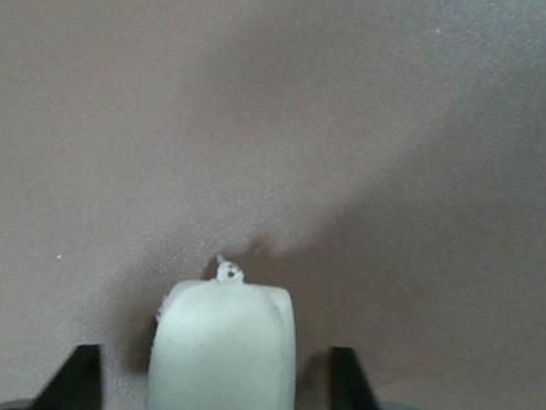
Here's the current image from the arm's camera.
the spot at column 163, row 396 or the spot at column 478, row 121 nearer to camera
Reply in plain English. The spot at column 163, row 396 is the nearer one.
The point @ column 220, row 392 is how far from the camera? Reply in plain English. Roughly 12.3 cm from the viewpoint.
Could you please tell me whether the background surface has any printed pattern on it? No printed pattern is visible, only a fine, slightly grainy look and a few tiny light specks.
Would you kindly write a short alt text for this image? A pale, rounded block-like object sits between two dark gripper tips over a plain surface.
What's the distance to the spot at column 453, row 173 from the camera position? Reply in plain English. I'd estimate 15.6 cm.
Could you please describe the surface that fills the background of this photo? It is a plain, greyish-brown surface with soft shadows across it.
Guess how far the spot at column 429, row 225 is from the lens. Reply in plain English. Roughly 15.6 cm.
